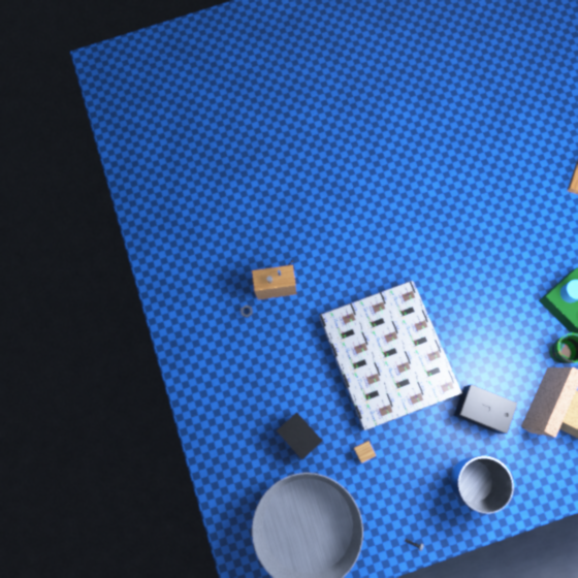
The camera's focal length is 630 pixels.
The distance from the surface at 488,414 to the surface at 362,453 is 20.9 centimeters.
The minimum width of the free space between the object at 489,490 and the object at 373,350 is 9.6 centimeters.
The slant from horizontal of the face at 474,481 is 0°.
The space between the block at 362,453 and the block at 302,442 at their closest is 5.2 centimeters.
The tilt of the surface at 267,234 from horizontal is 0°.
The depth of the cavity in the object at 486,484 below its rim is 8.7 centimeters.
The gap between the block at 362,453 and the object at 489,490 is 12.1 centimeters.
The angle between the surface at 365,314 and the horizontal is 0°.
